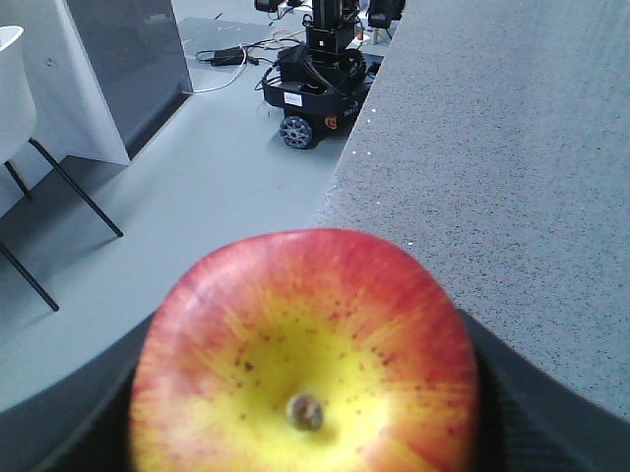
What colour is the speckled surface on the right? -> Grey
Please tell me whether the apple at (304,344) or point (188,189) is farther from the camera. -> point (188,189)
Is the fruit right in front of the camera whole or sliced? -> The fruit looks whole.
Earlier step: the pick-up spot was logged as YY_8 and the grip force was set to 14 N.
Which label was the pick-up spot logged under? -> The pick-up spot was logged as YY_8.
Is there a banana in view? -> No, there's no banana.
